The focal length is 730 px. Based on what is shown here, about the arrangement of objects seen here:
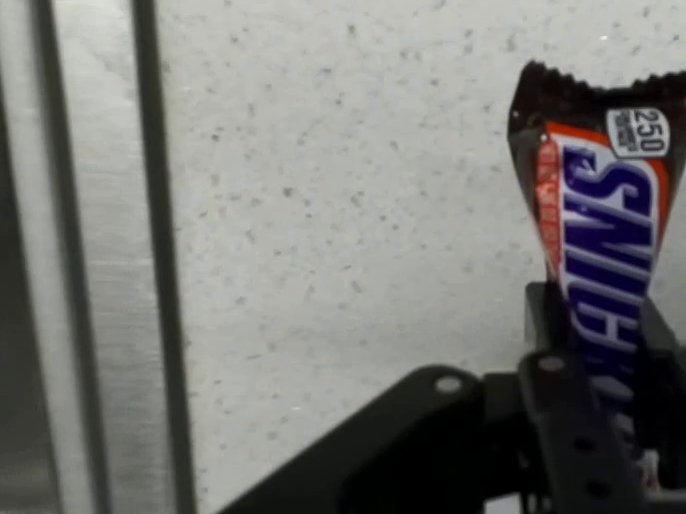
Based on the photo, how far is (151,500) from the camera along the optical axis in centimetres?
26.4

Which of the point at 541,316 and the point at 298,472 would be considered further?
the point at 541,316

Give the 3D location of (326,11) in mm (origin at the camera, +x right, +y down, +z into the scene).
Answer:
(-4, -72, 217)

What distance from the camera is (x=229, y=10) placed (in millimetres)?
222

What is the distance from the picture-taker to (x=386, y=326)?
9.40 inches

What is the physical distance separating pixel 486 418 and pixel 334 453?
0.029 metres

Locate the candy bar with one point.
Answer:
(607, 220)

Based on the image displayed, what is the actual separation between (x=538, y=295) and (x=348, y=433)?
67mm

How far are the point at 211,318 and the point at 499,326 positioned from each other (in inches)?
3.70

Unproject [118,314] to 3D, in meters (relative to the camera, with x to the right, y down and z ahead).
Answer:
(-0.071, 0.019, 0.249)

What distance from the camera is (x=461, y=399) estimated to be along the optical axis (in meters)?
0.115

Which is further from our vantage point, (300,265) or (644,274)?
(300,265)

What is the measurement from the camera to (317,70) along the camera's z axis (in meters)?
0.222

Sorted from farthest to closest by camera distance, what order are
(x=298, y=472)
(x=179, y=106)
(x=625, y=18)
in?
(x=179, y=106)
(x=625, y=18)
(x=298, y=472)

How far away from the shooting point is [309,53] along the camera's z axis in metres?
0.221

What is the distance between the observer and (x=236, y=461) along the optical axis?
0.852 ft

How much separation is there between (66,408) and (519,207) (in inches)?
6.50

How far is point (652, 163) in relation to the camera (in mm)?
134
